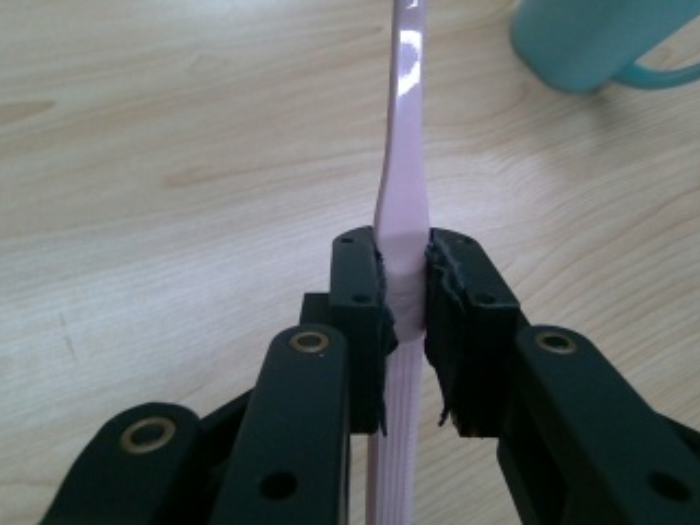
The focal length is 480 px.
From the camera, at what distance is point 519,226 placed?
0.255 metres

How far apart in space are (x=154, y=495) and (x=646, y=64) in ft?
1.256

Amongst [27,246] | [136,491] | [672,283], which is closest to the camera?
[136,491]

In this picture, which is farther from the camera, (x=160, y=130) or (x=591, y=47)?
(x=591, y=47)

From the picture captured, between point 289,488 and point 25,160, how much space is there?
214mm

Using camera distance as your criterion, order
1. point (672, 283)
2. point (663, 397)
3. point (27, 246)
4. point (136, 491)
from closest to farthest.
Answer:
point (136, 491)
point (27, 246)
point (663, 397)
point (672, 283)

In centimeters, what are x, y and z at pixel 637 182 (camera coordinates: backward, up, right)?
(-28.5, 4.8, 17.5)

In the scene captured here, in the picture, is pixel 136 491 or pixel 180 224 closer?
pixel 136 491

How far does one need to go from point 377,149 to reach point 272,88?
6.3 centimetres

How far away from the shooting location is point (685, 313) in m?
0.264

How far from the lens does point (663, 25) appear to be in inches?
9.34

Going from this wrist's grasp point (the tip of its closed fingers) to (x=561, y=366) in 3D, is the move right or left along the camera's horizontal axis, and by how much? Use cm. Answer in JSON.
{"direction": "right", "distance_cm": 1.9}

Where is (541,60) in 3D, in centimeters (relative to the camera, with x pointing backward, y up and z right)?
(-28.1, 12.1, 11.5)

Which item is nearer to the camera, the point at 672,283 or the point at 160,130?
the point at 160,130

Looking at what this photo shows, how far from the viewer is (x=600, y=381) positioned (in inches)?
2.53

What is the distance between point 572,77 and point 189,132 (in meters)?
0.223

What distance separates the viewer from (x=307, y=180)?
23.3 centimetres

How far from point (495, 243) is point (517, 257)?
0.014 meters

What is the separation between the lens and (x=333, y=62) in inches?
10.12

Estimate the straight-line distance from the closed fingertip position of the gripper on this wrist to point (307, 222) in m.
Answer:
0.121

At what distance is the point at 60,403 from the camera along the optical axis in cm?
18.1

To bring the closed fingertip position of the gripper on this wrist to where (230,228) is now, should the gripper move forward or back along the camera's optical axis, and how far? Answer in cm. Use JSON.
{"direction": "forward", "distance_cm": 10.5}

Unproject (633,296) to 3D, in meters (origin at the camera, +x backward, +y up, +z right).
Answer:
(-0.259, -0.019, 0.156)

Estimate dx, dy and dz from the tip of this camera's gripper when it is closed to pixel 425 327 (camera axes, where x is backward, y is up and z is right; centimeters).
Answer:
(1.2, -0.7, 0.5)

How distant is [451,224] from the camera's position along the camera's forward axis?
0.245m

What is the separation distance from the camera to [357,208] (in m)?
0.235

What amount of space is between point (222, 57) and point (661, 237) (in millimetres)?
267
